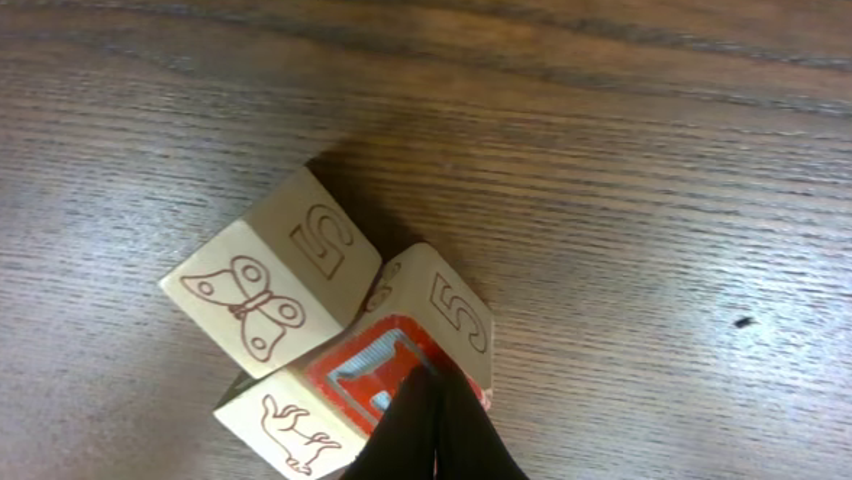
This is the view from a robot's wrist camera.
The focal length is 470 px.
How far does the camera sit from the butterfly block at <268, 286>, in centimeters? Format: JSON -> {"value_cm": 9.1}
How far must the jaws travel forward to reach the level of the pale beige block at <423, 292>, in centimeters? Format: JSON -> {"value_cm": 1.4}
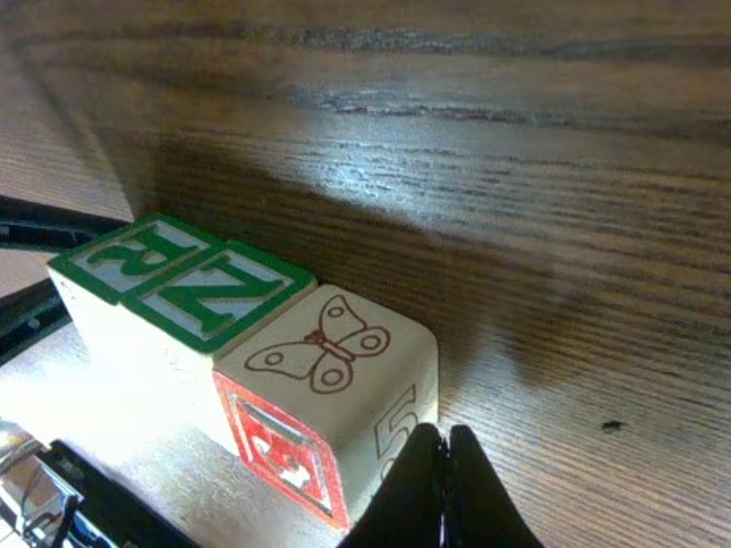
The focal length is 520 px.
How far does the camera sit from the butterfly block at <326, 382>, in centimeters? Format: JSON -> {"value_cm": 8.9}
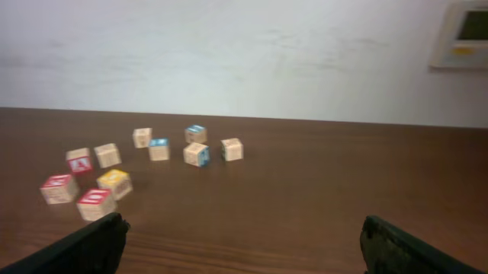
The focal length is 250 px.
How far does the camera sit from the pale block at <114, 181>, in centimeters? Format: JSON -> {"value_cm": 35.6}
